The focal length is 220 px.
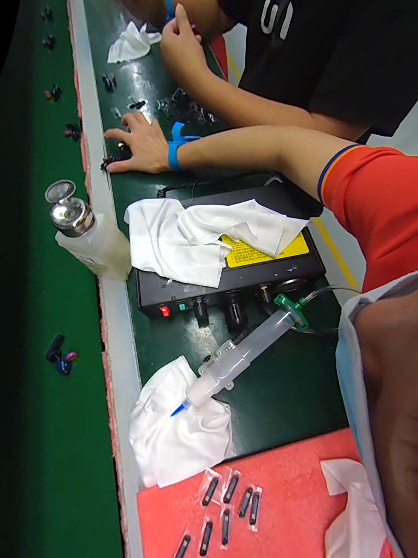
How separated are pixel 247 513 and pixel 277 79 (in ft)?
2.462

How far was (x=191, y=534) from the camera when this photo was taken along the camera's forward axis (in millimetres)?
222

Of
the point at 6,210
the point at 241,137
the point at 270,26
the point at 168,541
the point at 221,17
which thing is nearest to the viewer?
the point at 168,541

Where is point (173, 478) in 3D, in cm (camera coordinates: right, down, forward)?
(-3.8, 21.5, 23.2)

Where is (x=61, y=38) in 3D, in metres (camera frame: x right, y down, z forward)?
(-0.385, -0.626, 0.609)

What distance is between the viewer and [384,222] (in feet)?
0.599

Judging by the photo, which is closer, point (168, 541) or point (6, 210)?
point (168, 541)

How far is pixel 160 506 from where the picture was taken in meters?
0.230

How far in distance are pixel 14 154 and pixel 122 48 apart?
0.450 m

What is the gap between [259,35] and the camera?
1.604 ft

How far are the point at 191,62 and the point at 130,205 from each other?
0.272 metres

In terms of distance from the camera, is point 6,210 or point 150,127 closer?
point 150,127

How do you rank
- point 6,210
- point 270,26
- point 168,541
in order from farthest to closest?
point 6,210, point 270,26, point 168,541

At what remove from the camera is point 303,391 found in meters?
0.349

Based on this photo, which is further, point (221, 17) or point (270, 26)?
point (221, 17)

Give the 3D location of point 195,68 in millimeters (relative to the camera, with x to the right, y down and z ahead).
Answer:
(-22, -348, 379)

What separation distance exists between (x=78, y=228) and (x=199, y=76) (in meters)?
0.341

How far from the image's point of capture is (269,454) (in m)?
0.247

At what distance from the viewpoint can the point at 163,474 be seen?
235mm

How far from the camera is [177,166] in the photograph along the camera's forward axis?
390mm

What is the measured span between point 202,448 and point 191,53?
57.2 cm

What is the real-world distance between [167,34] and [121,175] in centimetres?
23.5

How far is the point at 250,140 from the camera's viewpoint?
0.303 m
